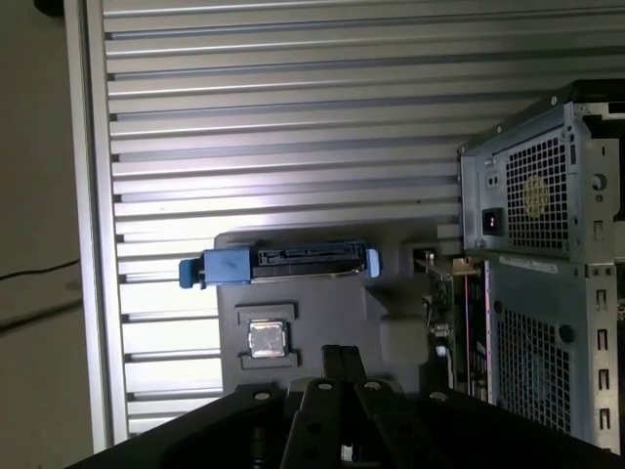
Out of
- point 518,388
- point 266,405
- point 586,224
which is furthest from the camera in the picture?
point 518,388

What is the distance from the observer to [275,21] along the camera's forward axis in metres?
0.376

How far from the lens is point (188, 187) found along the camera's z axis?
14.88 inches

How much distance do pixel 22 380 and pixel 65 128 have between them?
786mm

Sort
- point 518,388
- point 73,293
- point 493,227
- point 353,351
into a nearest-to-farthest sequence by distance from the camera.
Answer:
point 353,351 → point 518,388 → point 493,227 → point 73,293

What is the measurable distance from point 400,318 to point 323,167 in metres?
0.188

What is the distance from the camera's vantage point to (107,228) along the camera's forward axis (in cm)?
37.7

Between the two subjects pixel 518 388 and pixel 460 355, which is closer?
pixel 518 388

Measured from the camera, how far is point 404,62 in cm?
37.8

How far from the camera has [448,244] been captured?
0.381m

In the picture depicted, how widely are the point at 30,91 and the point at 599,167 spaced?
4.784 ft

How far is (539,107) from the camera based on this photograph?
241mm

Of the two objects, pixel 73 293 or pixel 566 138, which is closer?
pixel 566 138

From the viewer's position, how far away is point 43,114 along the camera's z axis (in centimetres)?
116.6

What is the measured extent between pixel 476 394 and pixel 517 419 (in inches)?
11.43

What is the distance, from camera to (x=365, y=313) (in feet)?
1.219

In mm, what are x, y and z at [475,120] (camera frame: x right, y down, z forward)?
(160, -117, 379)

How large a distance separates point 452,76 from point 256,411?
0.378 metres

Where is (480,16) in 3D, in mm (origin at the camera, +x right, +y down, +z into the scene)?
(166, -221, 378)

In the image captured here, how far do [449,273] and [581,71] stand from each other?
28.0cm

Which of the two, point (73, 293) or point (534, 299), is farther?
point (73, 293)

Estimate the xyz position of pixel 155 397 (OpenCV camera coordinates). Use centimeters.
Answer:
(-15.7, 15.7, 38.0)

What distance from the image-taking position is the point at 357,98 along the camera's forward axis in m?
0.378
